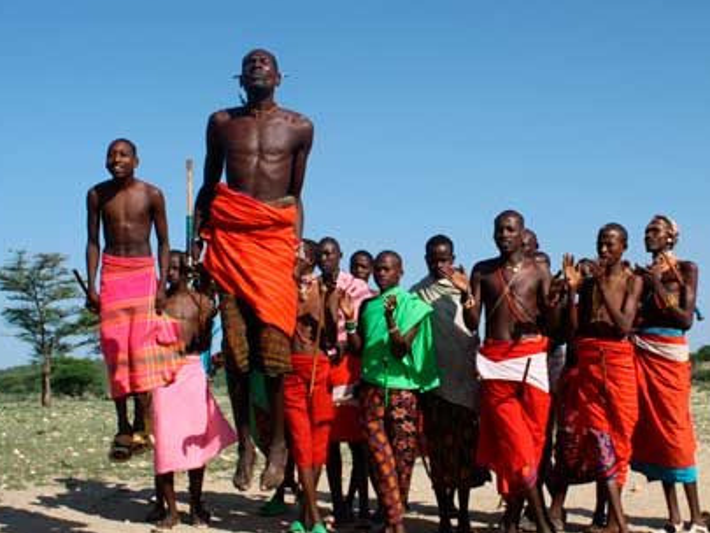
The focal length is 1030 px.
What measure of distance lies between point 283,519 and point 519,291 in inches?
124

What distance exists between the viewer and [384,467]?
716 centimetres

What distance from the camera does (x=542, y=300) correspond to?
6937 millimetres

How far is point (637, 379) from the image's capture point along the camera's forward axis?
7.45m

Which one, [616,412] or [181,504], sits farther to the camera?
[181,504]

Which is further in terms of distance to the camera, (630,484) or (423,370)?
(630,484)

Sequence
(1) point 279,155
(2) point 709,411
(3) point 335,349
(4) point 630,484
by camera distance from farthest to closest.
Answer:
(2) point 709,411 → (4) point 630,484 → (3) point 335,349 → (1) point 279,155

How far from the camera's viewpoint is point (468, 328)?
280 inches

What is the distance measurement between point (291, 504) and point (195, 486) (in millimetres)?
1497

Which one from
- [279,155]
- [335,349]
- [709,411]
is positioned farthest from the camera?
[709,411]

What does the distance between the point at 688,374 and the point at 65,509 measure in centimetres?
539

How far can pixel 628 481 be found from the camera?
10.6m

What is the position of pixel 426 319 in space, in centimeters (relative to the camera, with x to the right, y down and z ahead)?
(52, 38, 735)

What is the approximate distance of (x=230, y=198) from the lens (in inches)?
255

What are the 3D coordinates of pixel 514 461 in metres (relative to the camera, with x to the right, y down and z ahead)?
(1.06, 1.31, 6.79)

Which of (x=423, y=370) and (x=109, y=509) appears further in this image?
(x=109, y=509)

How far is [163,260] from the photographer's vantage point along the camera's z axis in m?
7.07

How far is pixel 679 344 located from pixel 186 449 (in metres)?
3.87

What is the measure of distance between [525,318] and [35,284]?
121 ft

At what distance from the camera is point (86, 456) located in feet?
43.4

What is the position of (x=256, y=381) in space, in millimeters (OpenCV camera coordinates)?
(-787, 929, 8413)

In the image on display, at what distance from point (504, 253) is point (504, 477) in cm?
153

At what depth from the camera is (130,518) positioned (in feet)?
28.5
